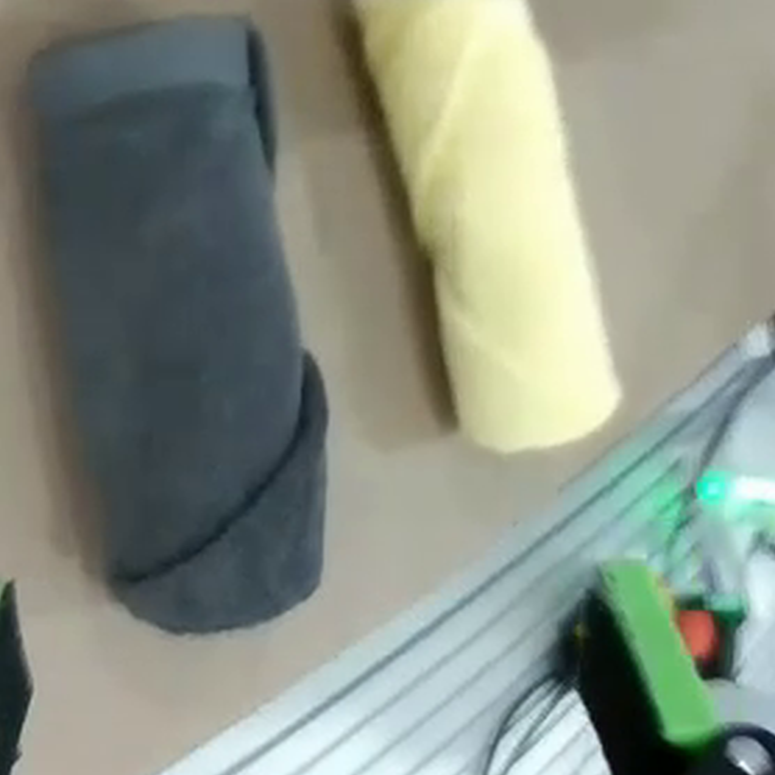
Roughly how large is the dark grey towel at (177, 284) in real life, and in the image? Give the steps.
Real span ≈ 19.8 cm
Edge pixels: (132, 28), (239, 626)
Apparent span = √((239 - 132)² + (626 - 28)²) = 607 px
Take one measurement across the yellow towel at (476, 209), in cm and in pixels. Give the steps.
Real span ≈ 7.1 cm
Edge pixels: (417, 225), (569, 186)
Apparent span = √((569 - 417)² + (225 - 186)²) = 157 px
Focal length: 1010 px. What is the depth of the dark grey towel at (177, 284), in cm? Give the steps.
Distance from the camera = focal length × real span / apparent span = 1010 × 19.8 / 607 = 32.9 cm
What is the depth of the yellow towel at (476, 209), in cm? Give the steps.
Distance from the camera = focal length × real span / apparent span = 1010 × 7.1 / 157 = 45.7 cm
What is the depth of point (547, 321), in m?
0.43
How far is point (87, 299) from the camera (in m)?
0.32
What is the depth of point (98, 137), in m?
0.31
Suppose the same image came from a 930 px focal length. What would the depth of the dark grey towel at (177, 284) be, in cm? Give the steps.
Distance from the camera = focal length × real span / apparent span = 930 × 19.8 / 607 = 30.3 cm
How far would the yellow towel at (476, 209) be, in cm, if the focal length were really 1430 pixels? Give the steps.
Distance from the camera = focal length × real span / apparent span = 1430 × 7.1 / 157 = 64.7 cm
